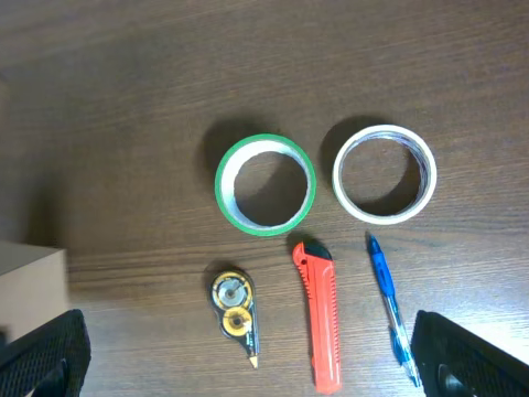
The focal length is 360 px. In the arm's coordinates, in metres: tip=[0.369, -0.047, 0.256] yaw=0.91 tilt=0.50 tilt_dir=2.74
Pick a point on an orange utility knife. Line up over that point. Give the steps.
Orange utility knife: pixel (314, 263)
Spot straight below the gripper: (291, 247)
Offset right in the picture ~ 0.022 m
Offset up in the picture ~ -0.013 m
Picture right, in the arm's axes = (cos(yaw), sin(yaw)) = (cos(0.91), sin(0.91)) = (0.614, 0.790)
Picture up, in the arm's axes = (-sin(yaw), cos(yaw)) = (-0.790, 0.614)
Move = offset right * picture right + offset up * picture up = 0.022 * (0.614, 0.790) + (-0.013) * (-0.790, 0.614) = (0.024, 0.009) m
Goal = tip + move = (0.369, -0.047) + (0.024, 0.009) = (0.393, -0.038) m
Length of the move = sqrt(0.024**2 + 0.009**2) = 0.026 m
Already lined up (within 0.02 m)? 0.026 >= 0.02, so no
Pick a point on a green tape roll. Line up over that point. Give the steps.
Green tape roll: pixel (260, 143)
Spot straight below the gripper: (291, 247)
Offset right in the picture ~ -0.026 m
Offset up in the picture ~ 0.096 m
Picture right, in the arm's axes = (cos(yaw), sin(yaw)) = (cos(0.91), sin(0.91)) = (0.614, 0.790)
Picture up, in the arm's axes = (-sin(yaw), cos(yaw)) = (-0.790, 0.614)
Move = offset right * picture right + offset up * picture up = -0.026 * (0.614, 0.790) + 0.096 * (-0.790, 0.614) = (-0.092, 0.038) m
Goal = tip + move = (0.369, -0.047) + (-0.092, 0.038) = (0.277, -0.009) m
Length of the move = sqrt((-0.092)**2 + 0.038**2) = 0.100 m
Already lined up (within 0.02 m)? 0.100 >= 0.02, so no
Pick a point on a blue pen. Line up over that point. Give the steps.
Blue pen: pixel (400, 338)
Spot straight below the gripper: (291, 247)
Offset right in the picture ~ 0.101 m
Offset up in the picture ~ -0.083 m
Picture right, in the arm's axes = (cos(yaw), sin(yaw)) = (cos(0.91), sin(0.91)) = (0.614, 0.790)
Picture up, in the arm's axes = (-sin(yaw), cos(yaw)) = (-0.790, 0.614)
Move = offset right * picture right + offset up * picture up = 0.101 * (0.614, 0.790) + (-0.083) * (-0.790, 0.614) = (0.128, 0.029) m
Goal = tip + move = (0.369, -0.047) + (0.128, 0.029) = (0.497, -0.018) m
Length of the move = sqrt(0.128**2 + 0.029**2) = 0.131 m
Already lined up (within 0.02 m)? 0.131 >= 0.02, so no
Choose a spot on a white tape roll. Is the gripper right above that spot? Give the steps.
White tape roll: pixel (392, 132)
Spot straight below the gripper: (291, 247)
Offset right in the picture ~ 0.094 m
Offset up in the picture ~ 0.107 m
Picture right, in the arm's axes = (cos(yaw), sin(yaw)) = (cos(0.91), sin(0.91)) = (0.614, 0.790)
Picture up, in the arm's axes = (-sin(yaw), cos(yaw)) = (-0.790, 0.614)
Move = offset right * picture right + offset up * picture up = 0.094 * (0.614, 0.790) + 0.107 * (-0.790, 0.614) = (-0.027, 0.140) m
Goal = tip + move = (0.369, -0.047) + (-0.027, 0.140) = (0.342, 0.093) m
Length of the move = sqrt((-0.027)**2 + 0.140**2) = 0.143 m
Lined up (within 0.02 m)? 0.143 >= 0.02, so no
